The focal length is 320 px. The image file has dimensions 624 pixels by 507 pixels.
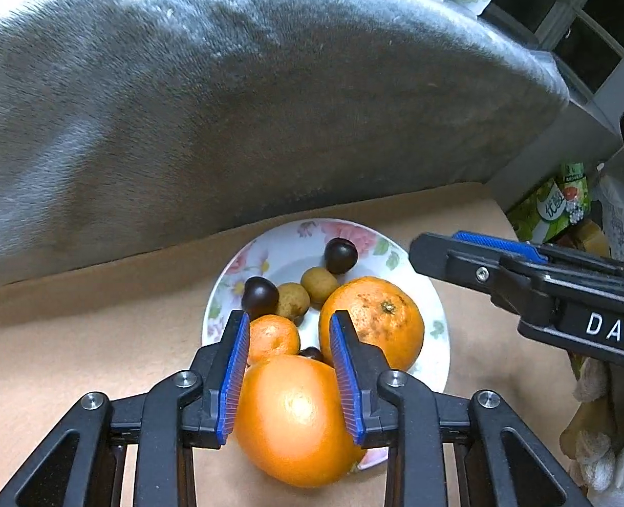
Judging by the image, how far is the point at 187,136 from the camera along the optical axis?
0.390 feet

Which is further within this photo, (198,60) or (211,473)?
(211,473)

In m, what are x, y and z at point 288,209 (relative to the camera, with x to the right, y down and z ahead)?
(-0.017, -0.033, 0.229)

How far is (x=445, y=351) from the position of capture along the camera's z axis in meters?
0.215

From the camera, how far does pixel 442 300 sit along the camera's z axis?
269mm

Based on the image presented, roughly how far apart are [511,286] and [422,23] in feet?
0.437

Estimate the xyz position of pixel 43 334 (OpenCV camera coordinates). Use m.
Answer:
(-0.182, 0.059, 0.151)

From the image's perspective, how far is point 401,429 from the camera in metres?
0.062

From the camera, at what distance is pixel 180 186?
144 millimetres

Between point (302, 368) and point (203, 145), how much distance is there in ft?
0.359

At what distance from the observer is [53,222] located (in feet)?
0.369

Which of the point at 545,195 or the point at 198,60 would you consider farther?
the point at 545,195

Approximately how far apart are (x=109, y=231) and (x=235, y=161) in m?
0.078

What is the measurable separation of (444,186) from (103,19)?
0.342m

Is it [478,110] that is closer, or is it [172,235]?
[172,235]

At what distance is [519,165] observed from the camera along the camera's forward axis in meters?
0.392

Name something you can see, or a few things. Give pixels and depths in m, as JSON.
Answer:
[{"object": "grey cushion", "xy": [194, 92], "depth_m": 0.102}, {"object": "flowered plate", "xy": [443, 343], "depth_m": 0.219}, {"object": "tan blanket", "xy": [41, 359], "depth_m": 0.144}, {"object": "large orange", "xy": [296, 416], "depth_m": 0.115}]

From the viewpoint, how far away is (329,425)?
112 mm
